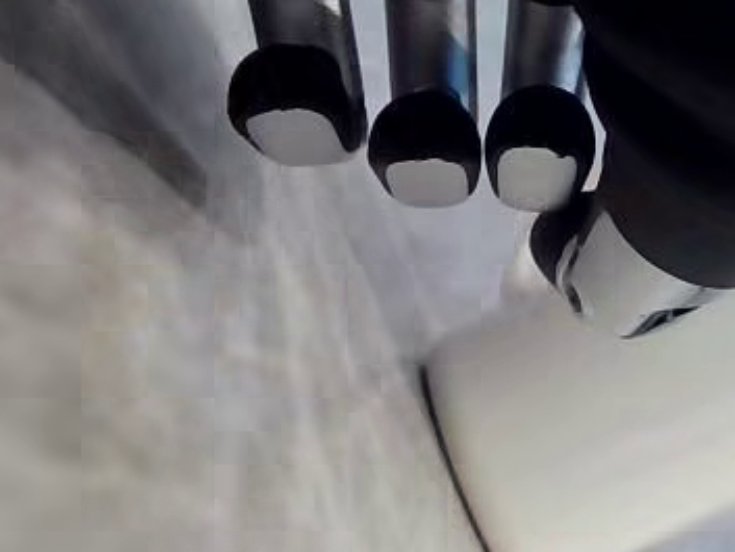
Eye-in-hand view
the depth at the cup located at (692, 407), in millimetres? about 168 millimetres
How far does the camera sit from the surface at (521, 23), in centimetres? about 10.9 centimetres
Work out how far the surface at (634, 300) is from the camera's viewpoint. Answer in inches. about 3.9 inches
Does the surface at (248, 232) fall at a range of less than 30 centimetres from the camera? yes
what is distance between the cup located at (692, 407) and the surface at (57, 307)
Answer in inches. about 6.2 inches
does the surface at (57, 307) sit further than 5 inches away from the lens no
